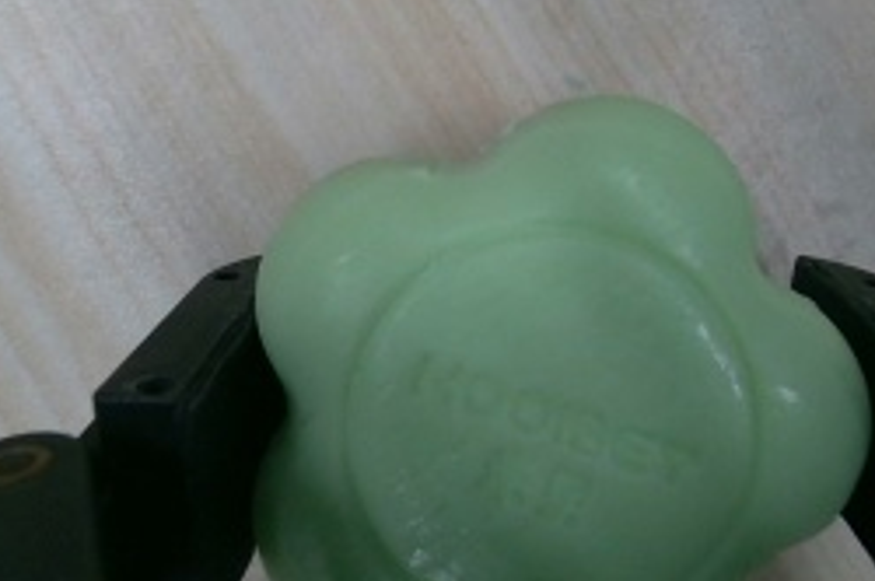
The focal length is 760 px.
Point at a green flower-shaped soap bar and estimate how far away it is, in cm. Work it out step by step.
Pixel: (575, 428)
Endpoints: (285, 381), (859, 381)
Size in pixels = 859 - 285 = 574 px
Actual size: about 5.3 cm
Depth = focal length * actual size / size in pixels = 760 * 5.3 / 574 = 7.0 cm
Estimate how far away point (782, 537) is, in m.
0.07
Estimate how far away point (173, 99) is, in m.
0.10
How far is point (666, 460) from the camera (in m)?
0.06
